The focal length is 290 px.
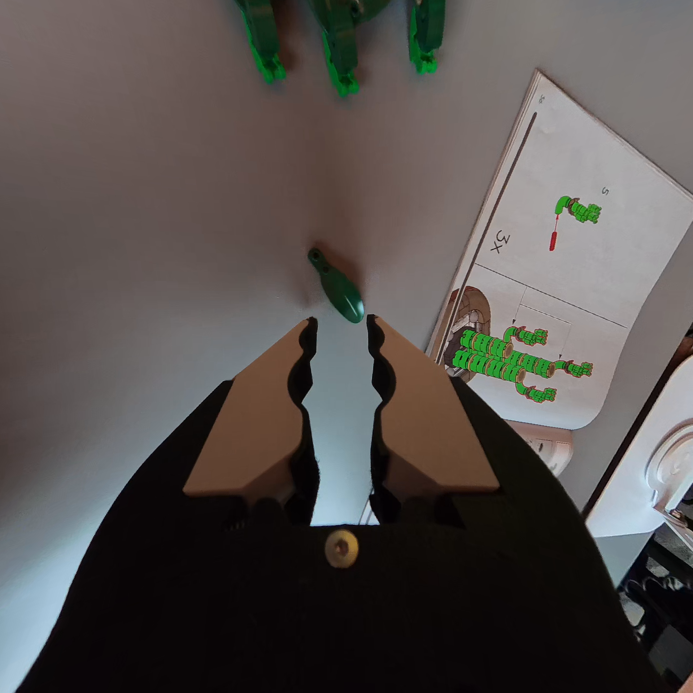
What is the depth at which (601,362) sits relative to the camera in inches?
9.20

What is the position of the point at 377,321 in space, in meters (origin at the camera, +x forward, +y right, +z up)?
(0.125, 0.013, 0.011)

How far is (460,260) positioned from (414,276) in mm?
31

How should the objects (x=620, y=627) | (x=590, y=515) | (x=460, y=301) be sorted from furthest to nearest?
(x=590, y=515) → (x=460, y=301) → (x=620, y=627)

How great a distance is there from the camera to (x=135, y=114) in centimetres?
11.3

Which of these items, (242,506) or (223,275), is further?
(223,275)

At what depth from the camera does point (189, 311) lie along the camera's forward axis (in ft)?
0.464

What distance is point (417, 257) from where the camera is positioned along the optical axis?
0.167m

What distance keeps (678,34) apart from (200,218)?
28.7 centimetres

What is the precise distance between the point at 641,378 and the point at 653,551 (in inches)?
70.26

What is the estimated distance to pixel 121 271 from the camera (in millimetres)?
128

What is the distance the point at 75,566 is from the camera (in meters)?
0.166

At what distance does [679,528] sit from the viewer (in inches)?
12.43

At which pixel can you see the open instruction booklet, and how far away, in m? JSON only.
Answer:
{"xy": [562, 270], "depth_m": 0.198}

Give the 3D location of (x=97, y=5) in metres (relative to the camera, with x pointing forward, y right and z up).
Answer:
(0.101, -0.087, 0.119)

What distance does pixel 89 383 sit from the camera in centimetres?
13.8

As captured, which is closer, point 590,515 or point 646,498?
point 590,515

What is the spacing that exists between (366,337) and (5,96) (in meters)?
0.171
